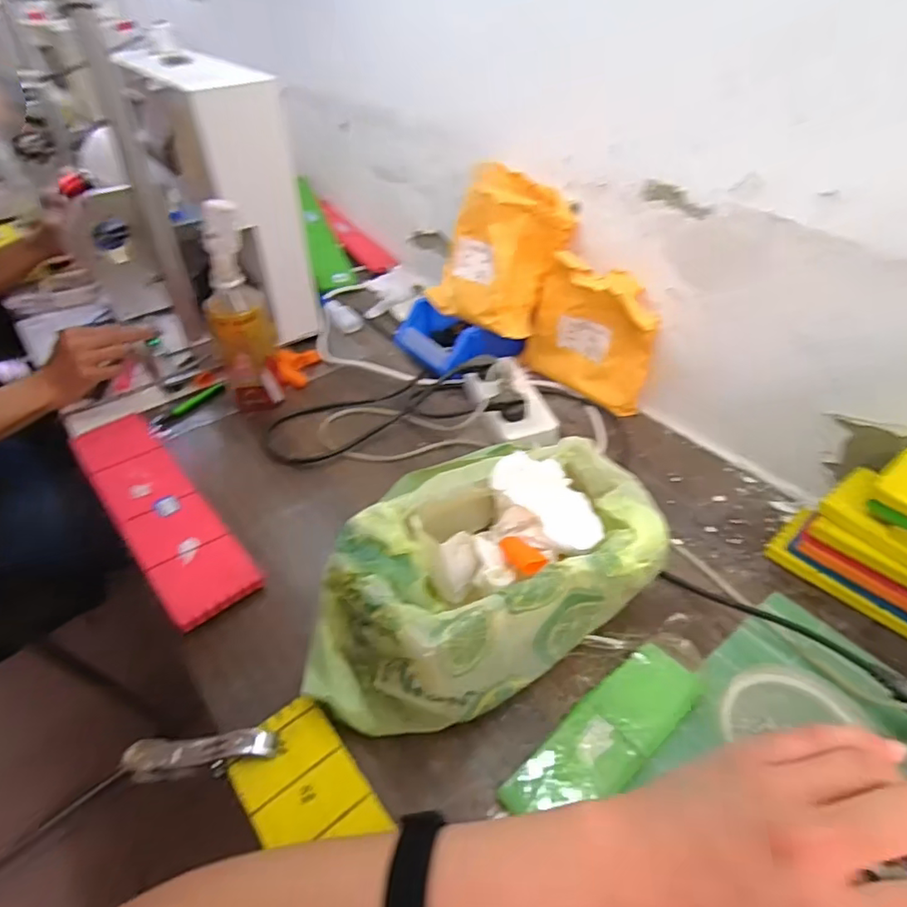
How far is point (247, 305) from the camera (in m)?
0.657
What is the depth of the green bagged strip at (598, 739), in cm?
43.0
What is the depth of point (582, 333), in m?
0.694
